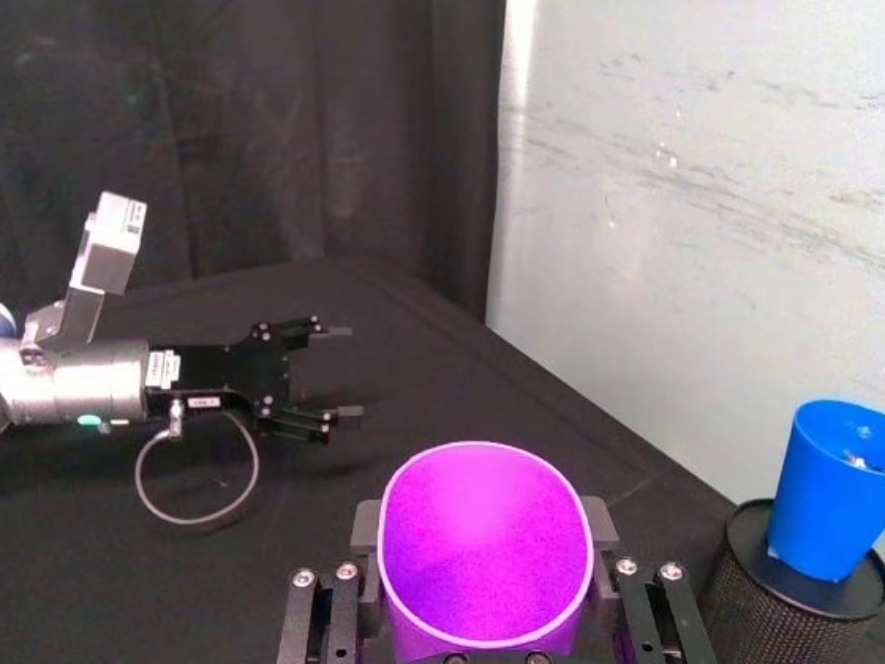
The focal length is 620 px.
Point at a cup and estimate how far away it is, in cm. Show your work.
Location: (827, 520)
Opposite edges: (831, 580), (871, 409)
Size in pixels = √((871 − 831)² + (580 − 409)²) = 176 px
Actual size ≈ 9.4 cm
Depth = focal length × actual size ÷ size in pixels = 620 × 9.4 ÷ 176 = 33.1 cm
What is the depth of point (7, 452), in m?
0.524
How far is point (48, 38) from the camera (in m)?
0.658
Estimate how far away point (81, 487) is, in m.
0.492
